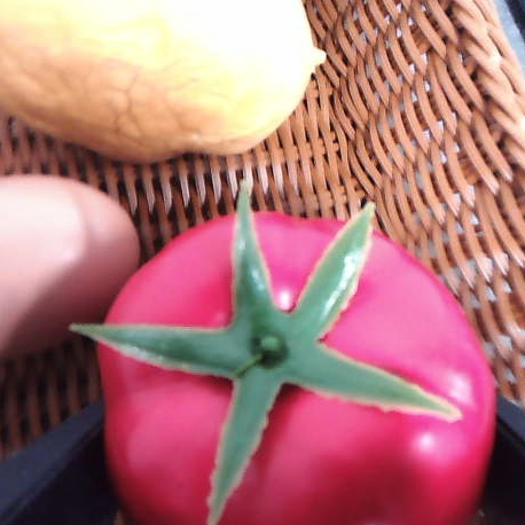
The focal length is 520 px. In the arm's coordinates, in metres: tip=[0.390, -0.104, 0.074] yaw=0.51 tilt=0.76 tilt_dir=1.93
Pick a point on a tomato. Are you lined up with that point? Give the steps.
Tomato: pixel (384, 451)
Where the gripper would land if lowered straight down: (305, 392)
Gap right in the image: about 0.006 m
Gap up in the image: about -0.016 m
Image right, in the arm's axes = (cos(yaw), sin(yaw)) = (cos(0.51), sin(0.51)) = (0.873, 0.488)
Image up, in the arm's axes = (-sin(yaw), cos(yaw)) = (-0.488, 0.873)
Move = gap right * image right + gap up * image up = 0.006 * (0.873, 0.488) + (-0.016) * (-0.488, 0.873) = (0.013, -0.011) m
Goal = tip + move = (0.390, -0.104) + (0.013, -0.011) = (0.403, -0.115) m
Distance to move = sqrt(0.013^2 + (-0.011)^2) = 0.017 m
Lined up (within 0.02 m)? 0.017 < 0.02, so yes
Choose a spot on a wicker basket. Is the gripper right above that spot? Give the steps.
Wicker basket: pixel (477, 164)
Where the gripper would land if lowered straight down: (305, 392)
Gap right in the image: about 0.047 m
Gap up in the image: about 0.060 m
Image right, in the arm's axes = (cos(yaw), sin(yaw)) = (cos(0.51), sin(0.51)) = (0.873, 0.488)
Image up, in the arm's axes = (-sin(yaw), cos(yaw)) = (-0.488, 0.873)
Move = gap right * image right + gap up * image up = 0.047 * (0.873, 0.488) + 0.060 * (-0.488, 0.873) = (0.012, 0.075) m
Goal = tip + move = (0.390, -0.104) + (0.012, 0.075) = (0.402, -0.029) m
Distance to move = sqrt(0.012^2 + 0.075^2) = 0.076 m
Lined up (within 0.02 m)? 0.076 >= 0.02, so no
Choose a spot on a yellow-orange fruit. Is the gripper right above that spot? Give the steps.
Yellow-orange fruit: pixel (132, 62)
Where the gripper would land if lowered straight down: (305, 392)
Gap right in the image: about -0.043 m
Gap up in the image: about 0.072 m
Image right, in the arm's axes = (cos(yaw), sin(yaw)) = (cos(0.51), sin(0.51)) = (0.873, 0.488)
Image up, in the arm's axes = (-sin(yaw), cos(yaw)) = (-0.488, 0.873)
Move = gap right * image right + gap up * image up = -0.043 * (0.873, 0.488) + 0.072 * (-0.488, 0.873) = (-0.073, 0.042) m
Goal = tip + move = (0.390, -0.104) + (-0.073, 0.042) = (0.317, -0.062) m
Distance to move = sqrt((-0.073)^2 + 0.042^2) = 0.084 m
Lined up (within 0.02 m)? 0.084 >= 0.02, so no
